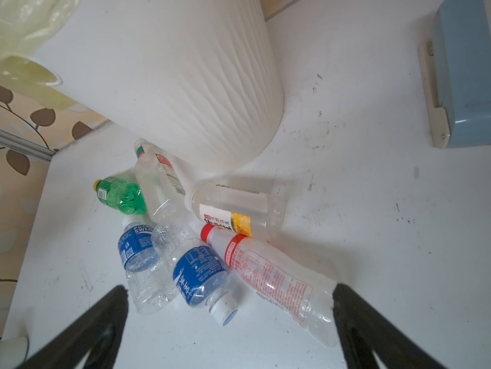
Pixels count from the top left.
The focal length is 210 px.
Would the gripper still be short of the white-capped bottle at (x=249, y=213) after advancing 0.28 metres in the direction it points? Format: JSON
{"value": false}
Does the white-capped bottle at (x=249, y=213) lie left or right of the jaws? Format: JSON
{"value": "right"}
